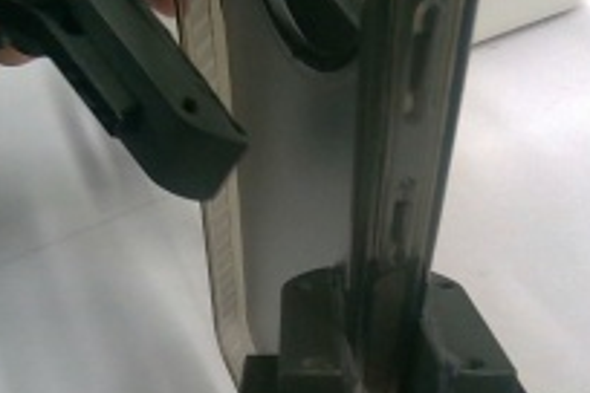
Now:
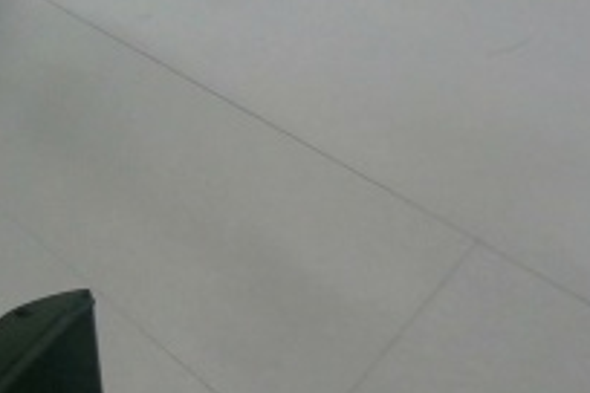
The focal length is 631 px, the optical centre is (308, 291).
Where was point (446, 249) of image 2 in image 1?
out of view
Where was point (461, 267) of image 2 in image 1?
out of view
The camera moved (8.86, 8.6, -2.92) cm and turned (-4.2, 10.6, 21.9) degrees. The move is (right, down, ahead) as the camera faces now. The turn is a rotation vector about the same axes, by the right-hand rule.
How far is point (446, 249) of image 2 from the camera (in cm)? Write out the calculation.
Match in image 1: out of view, so can't triangulate
Depth ~ 20.9 cm
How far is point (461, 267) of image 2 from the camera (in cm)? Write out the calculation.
Match in image 1: out of view, so can't triangulate
Depth ~ 20.5 cm
